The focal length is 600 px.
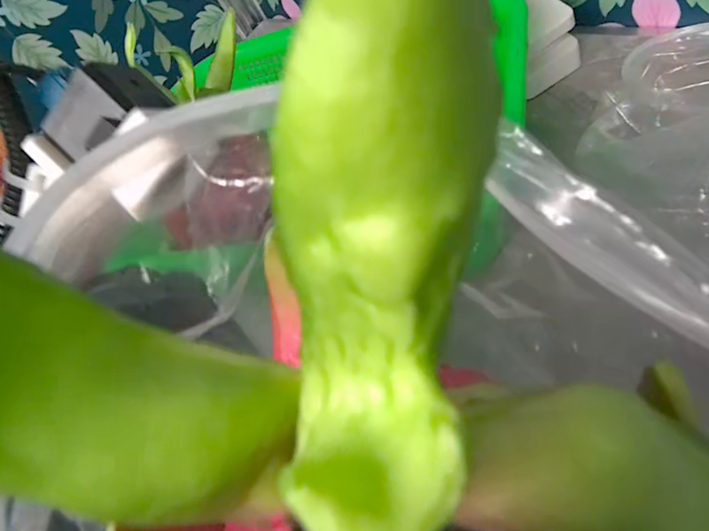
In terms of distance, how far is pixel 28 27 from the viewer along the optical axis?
696 mm

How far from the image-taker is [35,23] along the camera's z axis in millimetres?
698

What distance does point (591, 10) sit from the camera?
21.88 inches

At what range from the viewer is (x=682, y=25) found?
0.52 m

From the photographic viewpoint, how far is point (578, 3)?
557 mm

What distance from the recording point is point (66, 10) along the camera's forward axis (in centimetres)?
71.7

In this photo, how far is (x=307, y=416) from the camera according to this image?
86 millimetres
